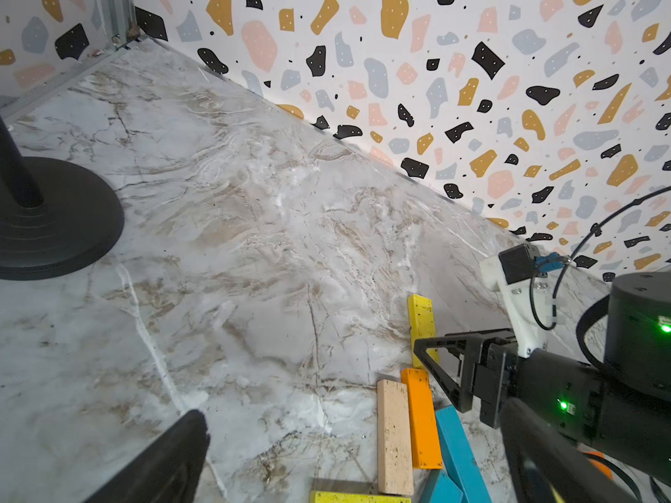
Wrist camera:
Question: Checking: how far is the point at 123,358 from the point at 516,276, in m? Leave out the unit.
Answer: 0.332

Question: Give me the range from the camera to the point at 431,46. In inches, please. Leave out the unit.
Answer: 16.8

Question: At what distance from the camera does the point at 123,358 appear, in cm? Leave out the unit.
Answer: 22.5

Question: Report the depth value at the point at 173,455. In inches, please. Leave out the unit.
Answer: 3.0

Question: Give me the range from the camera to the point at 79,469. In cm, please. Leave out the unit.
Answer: 18.5

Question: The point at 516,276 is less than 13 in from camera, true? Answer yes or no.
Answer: yes

